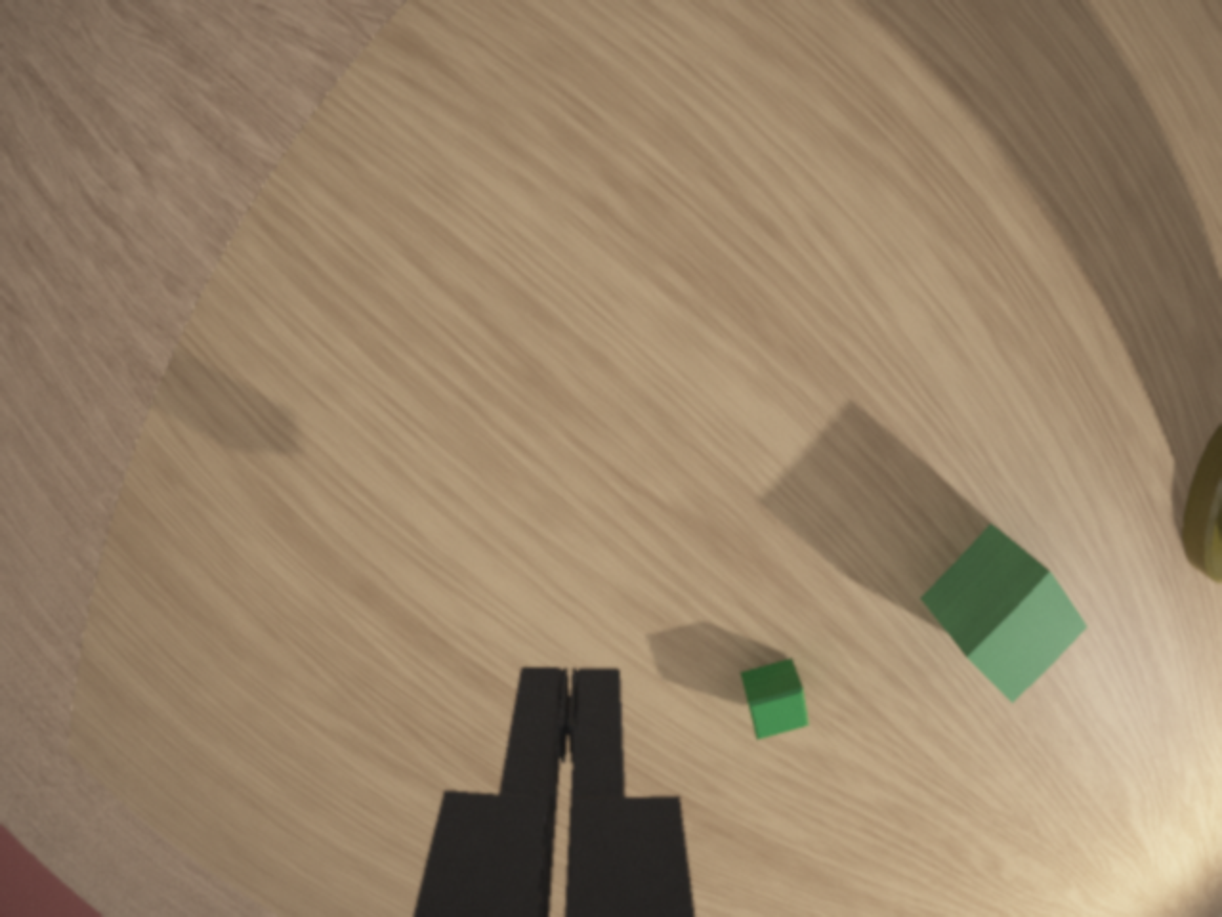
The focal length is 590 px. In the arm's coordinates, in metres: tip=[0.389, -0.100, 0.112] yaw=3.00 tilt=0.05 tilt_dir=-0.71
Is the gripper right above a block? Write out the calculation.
Block: pixel (776, 698)
Spot straight below the gripper: (584, 589)
Gap right in the image ≈ 0.068 m
Gap up in the image ≈ -0.034 m
Image right, in the arm's axes = (cos(yaw), sin(yaw)) = (cos(3.00), sin(3.00)) = (-0.990, 0.141)
Image up, in the arm's axes = (-sin(yaw), cos(yaw)) = (-0.141, -0.990)
Move = gap right × image right + gap up × image up = 0.068 × (-0.990, 0.141) + (-0.034) × (-0.141, -0.990) = (-0.063, 0.043) m
New position = tip + move = (0.389, -0.100) + (-0.063, 0.043) = (0.326, -0.057) m
Distance to move = √((-0.063)² + 0.043²) = 0.076 m
Lined up (within 0.02 m)? 0.076 ≥ 0.02, so no
